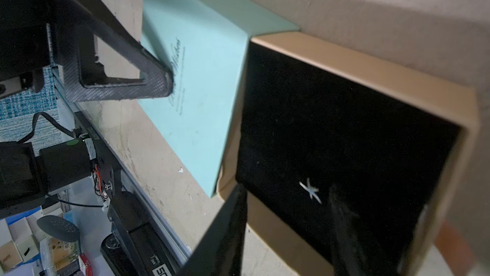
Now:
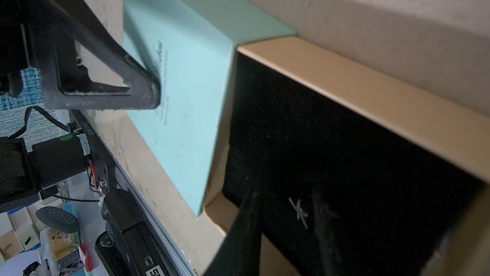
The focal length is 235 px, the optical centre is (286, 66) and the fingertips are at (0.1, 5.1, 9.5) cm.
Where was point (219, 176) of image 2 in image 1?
[232, 161]
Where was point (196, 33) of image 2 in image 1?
[214, 27]
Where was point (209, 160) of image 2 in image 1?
[223, 143]
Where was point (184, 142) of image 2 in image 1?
[198, 129]
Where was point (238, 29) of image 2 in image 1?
[251, 23]
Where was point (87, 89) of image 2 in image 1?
[105, 82]
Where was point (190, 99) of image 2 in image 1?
[205, 88]
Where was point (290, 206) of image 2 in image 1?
[300, 184]
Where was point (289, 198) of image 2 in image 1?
[298, 177]
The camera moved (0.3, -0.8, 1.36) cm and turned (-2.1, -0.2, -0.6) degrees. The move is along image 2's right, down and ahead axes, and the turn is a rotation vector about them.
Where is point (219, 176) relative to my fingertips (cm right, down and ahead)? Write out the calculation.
Same point in image 1: (232, 161)
Lens distortion: small
Corrected for the turn = (232, 161) rotated by (2.1, 0.2, 0.6) degrees = (233, 150)
Parallax in y = 150 − 176 = -26 px
Pixels from centre = 150 − 66 = 84 px
Depth = (focal length × move down − pixels from centre × move ahead) ÷ parallax = (235 × (-0.8) − 84 × 1.36) ÷ (-26) = (-188 − 114.24) ÷ (-26) = -302.24 ÷ (-26) = 11.6 cm
Right of the camera ≈ -3.3 cm
Down from the camera ≈ 5.0 cm
Offset = (right, down, depth) − fingertips = (-3.3, 5.0, 11.6) − (0.1, 5.1, 9.5) = (-3.4, -0.1, 2.1) cm
Would the fingertips close on that exact spot? no
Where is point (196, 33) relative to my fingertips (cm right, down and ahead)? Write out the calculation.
Same point in image 1: (214, 27)
Lens distortion: small
Corrected for the turn = (214, 27) rotated by (2.1, 0.2, 0.6) degrees = (215, 17)
Parallax in x = 215 − 196 = 19 px
Pixels from centre = 215 − 286 = -71 px
Depth = (focal length × move right − pixels from centre × move ahead) ÷ parallax = (235 × 0.3 − (-71) × 1.36) ÷ 19 = (70.5 − (-96.56)) ÷ 19 = 167.06 ÷ 19 = 8.8 cm
Right of the camera = (x − centre x) × depth ÷ focal length = (196 − 286) × 8.8 ÷ 235 = -3.4 cm
Down from the camera = (y − centre y) × depth ÷ focal length = (33 − 66) × 8.8 ÷ 235 = -1.2 cm
Offset = (right, down, depth) − fingertips = (-3.4, -1.2, 8.8) − (0.1, 5.1, 9.5) = (-3.5, -6.3, -0.7) cm
Would the fingertips close on that exact spot? no
